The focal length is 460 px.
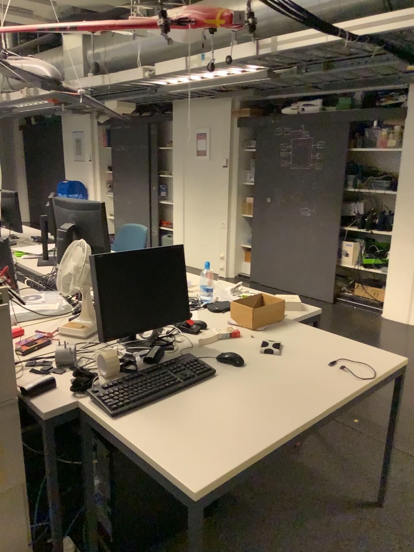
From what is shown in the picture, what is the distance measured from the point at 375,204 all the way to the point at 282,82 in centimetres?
177

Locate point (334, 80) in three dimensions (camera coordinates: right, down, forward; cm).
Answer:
(93, -138, 332)

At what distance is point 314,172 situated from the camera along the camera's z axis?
497 centimetres

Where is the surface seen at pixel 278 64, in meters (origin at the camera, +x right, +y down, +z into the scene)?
(0.48, -1.36, 3.04)

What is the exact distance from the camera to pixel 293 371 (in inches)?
70.1

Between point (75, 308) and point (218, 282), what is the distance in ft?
2.98

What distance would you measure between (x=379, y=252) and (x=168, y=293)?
327 centimetres

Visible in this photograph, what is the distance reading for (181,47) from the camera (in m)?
2.15

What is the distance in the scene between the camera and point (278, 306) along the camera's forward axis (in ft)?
7.60

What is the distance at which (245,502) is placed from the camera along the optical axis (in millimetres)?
2064

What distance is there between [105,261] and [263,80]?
7.65 ft

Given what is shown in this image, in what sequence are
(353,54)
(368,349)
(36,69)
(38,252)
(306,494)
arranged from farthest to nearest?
(38,252)
(36,69)
(353,54)
(306,494)
(368,349)

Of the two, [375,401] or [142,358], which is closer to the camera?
[142,358]

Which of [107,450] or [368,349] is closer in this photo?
[107,450]

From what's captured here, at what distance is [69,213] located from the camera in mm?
3086

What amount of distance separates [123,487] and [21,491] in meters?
0.37

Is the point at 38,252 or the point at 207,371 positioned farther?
the point at 38,252

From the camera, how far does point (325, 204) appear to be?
16.2 feet

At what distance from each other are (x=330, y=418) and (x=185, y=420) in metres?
0.52

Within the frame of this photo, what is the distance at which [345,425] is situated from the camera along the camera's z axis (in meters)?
2.71

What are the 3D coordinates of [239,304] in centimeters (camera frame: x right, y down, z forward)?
(17, 17, 231)

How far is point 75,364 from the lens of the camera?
1.73 m

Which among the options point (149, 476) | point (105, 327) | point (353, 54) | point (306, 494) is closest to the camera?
point (149, 476)
